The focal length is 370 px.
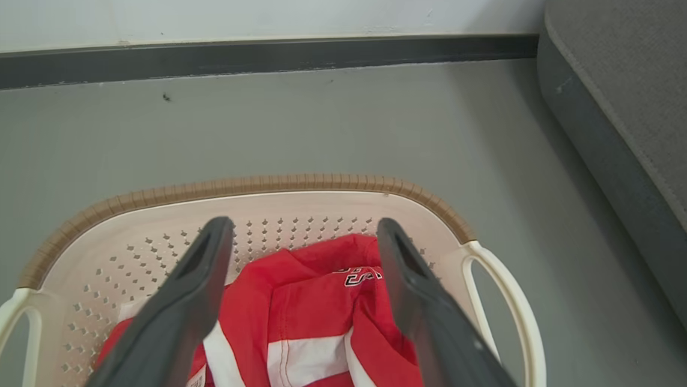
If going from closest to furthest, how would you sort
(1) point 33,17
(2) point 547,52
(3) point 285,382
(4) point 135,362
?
1. (4) point 135,362
2. (3) point 285,382
3. (1) point 33,17
4. (2) point 547,52

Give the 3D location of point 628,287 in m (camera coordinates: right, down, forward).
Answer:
(0.360, 0.119, 0.477)

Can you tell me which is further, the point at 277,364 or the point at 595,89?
the point at 595,89

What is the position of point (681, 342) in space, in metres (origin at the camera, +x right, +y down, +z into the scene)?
(0.415, 0.183, 0.457)

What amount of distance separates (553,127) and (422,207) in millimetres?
407

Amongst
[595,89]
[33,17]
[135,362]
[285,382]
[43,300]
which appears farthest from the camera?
[595,89]

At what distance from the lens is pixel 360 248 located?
12.59 inches

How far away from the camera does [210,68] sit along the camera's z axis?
1.558ft

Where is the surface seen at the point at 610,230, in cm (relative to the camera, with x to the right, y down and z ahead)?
(35.8, 5.1, 51.2)

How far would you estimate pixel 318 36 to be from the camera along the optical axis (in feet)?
1.626

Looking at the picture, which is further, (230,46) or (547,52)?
(547,52)

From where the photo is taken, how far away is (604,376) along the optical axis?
41.4cm

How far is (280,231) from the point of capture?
0.307 m

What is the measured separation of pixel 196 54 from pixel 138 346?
0.467m

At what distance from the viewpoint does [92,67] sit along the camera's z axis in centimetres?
42.0

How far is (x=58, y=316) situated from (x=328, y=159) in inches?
12.97

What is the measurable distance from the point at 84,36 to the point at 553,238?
621 millimetres

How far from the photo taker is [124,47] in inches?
16.46

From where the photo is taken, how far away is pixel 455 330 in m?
0.075

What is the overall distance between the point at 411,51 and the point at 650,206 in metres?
0.353

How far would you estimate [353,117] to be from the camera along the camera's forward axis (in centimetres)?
50.5

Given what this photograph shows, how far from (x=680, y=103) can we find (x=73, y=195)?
0.628m
